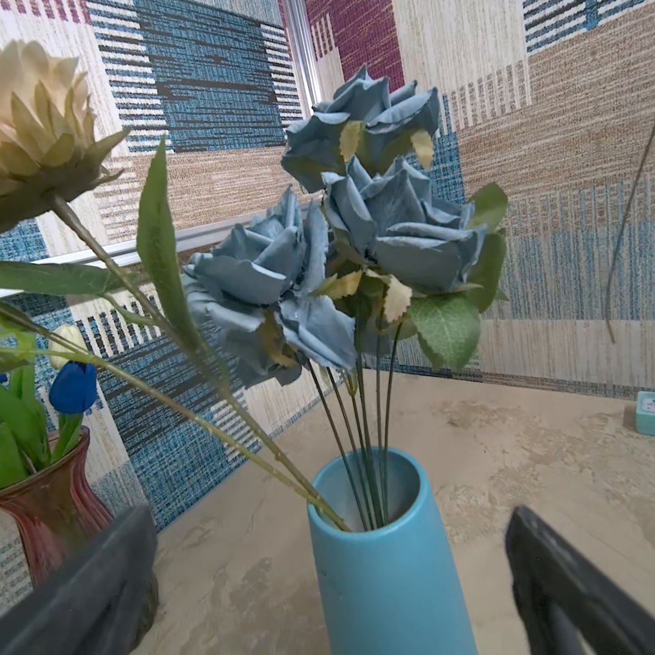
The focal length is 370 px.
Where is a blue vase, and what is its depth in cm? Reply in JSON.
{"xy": [388, 578], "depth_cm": 17.7}
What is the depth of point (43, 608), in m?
0.062
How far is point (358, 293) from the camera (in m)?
0.199
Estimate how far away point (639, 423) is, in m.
0.492
